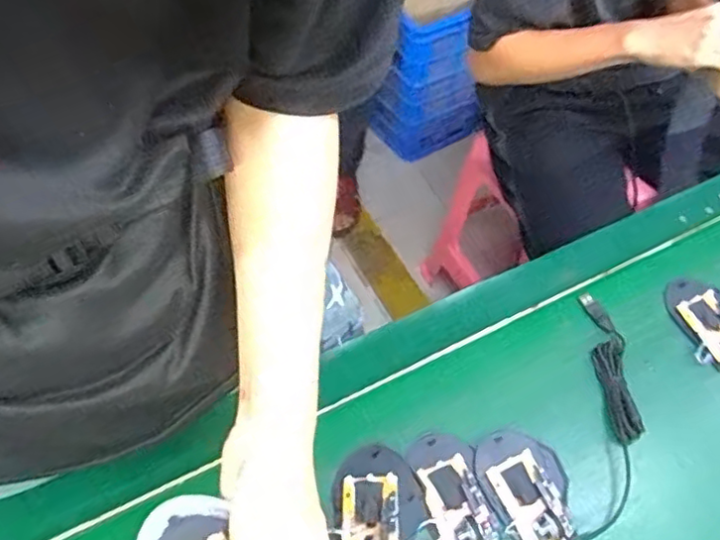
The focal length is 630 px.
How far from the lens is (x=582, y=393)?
22.35 inches

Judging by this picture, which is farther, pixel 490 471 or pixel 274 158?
pixel 490 471

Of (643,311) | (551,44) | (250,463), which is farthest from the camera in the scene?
(551,44)

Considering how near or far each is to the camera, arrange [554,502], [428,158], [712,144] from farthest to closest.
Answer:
1. [428,158]
2. [712,144]
3. [554,502]

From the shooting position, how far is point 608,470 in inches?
20.59

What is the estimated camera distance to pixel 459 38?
1.452m

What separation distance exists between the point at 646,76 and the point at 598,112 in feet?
0.285

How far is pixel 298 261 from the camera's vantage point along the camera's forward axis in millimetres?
379

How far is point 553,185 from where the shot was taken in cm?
101.8

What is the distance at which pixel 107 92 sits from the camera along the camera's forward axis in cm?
30.0

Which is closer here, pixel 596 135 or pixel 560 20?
pixel 560 20

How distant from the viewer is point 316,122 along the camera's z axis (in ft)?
1.291

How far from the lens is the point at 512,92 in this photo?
3.302 feet

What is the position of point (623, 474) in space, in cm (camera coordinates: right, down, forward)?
(23.1, 17.9, 51.8)

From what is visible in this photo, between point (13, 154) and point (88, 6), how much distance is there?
2.60 inches

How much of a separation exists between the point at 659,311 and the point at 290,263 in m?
0.420

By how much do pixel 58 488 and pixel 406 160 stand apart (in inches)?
49.17

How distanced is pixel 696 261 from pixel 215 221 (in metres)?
0.519

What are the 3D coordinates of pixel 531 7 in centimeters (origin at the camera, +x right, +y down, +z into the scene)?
(23.3, -35.3, 86.5)

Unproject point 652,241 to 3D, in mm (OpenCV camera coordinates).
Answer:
(323, -32, 669)

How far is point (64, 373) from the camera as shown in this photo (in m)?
0.369

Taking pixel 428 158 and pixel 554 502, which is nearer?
pixel 554 502

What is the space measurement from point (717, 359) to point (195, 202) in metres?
0.496
